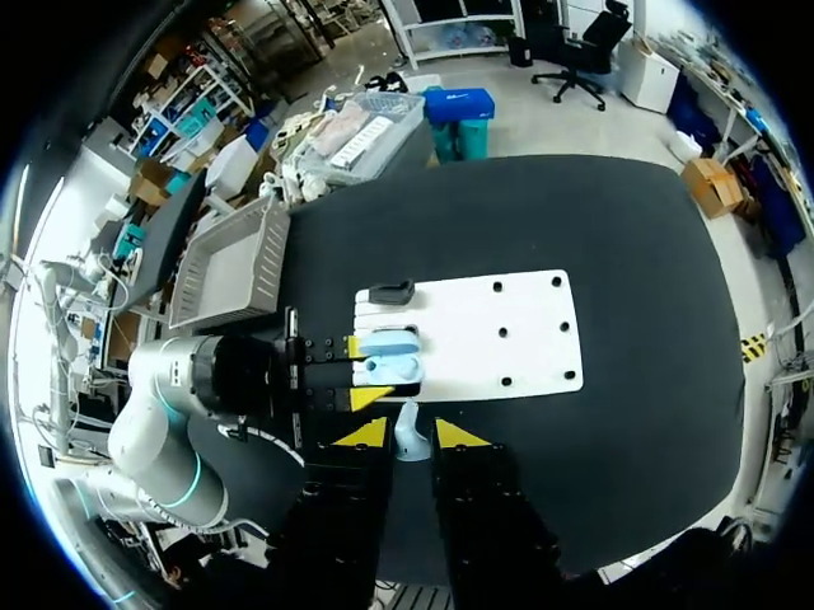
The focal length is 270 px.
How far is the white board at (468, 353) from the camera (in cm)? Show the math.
Actual size: about 15.7 cm
Edge pixels: (461, 278), (473, 399)
Size in the image = sqrt((473 - 461)^2 + (399 - 278)^2) = 122 px
Depth = focal length * actual size / size in the image = 270 * 15.7 / 122 = 34.7 cm
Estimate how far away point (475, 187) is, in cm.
39.6
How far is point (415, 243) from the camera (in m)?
0.40
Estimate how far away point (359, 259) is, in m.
0.42
